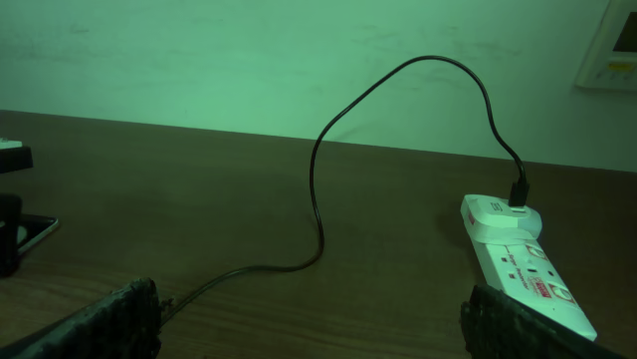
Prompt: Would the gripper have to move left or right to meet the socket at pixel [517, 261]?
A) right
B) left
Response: A)

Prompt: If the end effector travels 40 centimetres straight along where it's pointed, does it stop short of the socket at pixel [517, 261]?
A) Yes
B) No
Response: B)

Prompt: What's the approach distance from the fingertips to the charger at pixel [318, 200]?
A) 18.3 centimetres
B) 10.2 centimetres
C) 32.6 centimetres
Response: C)

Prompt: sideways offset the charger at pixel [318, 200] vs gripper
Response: 0.1 centimetres right

